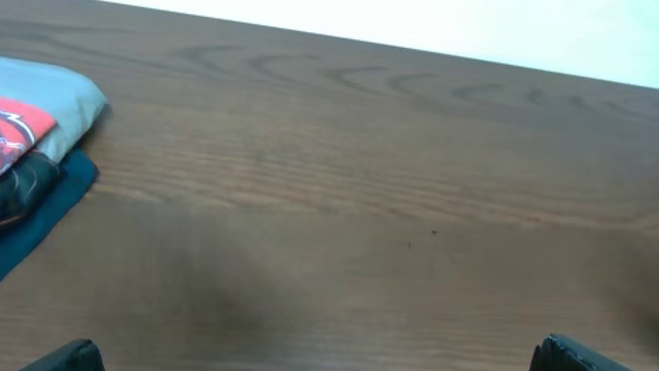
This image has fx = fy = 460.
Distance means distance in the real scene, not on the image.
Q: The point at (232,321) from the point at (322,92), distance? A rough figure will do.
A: 34 centimetres
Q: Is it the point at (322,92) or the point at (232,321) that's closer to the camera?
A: the point at (232,321)
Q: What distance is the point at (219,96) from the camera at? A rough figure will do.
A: 56 centimetres
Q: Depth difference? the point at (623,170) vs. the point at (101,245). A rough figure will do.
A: 27 centimetres
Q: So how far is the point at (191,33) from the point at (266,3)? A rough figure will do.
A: 12 centimetres
